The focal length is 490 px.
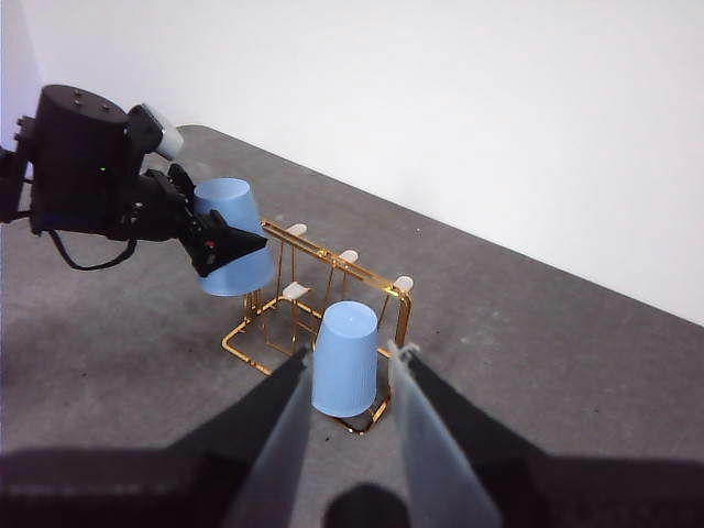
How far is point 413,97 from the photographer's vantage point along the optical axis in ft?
2.841

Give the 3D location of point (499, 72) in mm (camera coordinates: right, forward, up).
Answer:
(216, 772, 296)

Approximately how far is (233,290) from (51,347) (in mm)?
263

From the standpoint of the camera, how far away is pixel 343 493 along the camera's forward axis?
50.1 centimetres

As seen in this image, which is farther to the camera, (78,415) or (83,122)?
(78,415)

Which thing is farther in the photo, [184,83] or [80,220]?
[184,83]

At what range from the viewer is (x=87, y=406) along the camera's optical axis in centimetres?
55.2

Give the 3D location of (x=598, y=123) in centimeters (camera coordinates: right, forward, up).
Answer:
(35.2, 73.7, 20.5)

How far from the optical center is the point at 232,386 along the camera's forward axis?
59.8cm

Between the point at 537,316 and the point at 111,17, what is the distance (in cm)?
109.6

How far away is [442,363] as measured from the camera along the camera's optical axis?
2.199 feet

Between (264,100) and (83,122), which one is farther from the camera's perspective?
(264,100)

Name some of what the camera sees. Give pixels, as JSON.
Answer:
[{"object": "rack", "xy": [316, 316]}]

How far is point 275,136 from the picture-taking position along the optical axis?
106.7cm

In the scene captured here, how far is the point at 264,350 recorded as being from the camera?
0.649 meters

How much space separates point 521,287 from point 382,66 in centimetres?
44.8

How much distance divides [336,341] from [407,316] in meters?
0.089

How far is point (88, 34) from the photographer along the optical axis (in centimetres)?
118.1
